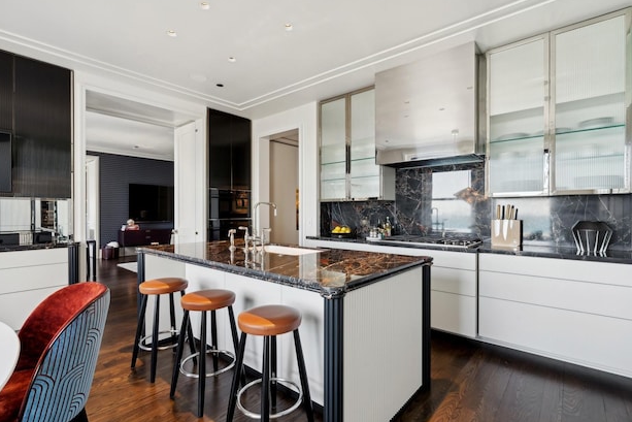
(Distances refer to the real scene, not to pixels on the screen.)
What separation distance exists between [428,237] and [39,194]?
411 cm

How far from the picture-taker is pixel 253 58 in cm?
336

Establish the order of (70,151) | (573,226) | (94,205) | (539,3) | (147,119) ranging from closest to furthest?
(539,3) → (573,226) → (70,151) → (147,119) → (94,205)

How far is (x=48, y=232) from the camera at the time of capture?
348 centimetres

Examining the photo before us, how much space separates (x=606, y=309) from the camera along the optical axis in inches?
90.9

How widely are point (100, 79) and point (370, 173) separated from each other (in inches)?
128

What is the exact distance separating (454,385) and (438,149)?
2038 mm

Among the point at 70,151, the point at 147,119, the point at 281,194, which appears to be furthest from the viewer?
the point at 281,194

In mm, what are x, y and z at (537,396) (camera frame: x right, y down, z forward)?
(1441, 1206, 2096)

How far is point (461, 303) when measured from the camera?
292 centimetres

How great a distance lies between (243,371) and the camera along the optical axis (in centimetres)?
231

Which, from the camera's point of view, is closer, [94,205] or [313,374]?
[313,374]

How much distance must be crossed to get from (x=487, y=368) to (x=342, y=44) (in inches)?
119

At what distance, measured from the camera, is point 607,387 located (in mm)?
2180

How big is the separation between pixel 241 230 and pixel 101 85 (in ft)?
8.57

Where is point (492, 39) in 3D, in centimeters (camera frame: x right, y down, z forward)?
(156, -152, 290)

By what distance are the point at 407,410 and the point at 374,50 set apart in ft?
9.90

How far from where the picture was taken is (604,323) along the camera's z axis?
2320 mm

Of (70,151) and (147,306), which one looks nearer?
(147,306)

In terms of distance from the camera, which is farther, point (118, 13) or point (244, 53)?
point (244, 53)

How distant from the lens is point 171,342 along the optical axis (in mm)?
3013

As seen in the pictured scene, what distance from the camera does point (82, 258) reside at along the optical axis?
3.60 metres

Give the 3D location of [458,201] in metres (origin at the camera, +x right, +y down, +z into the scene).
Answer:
(1.54, -0.10, 3.52)
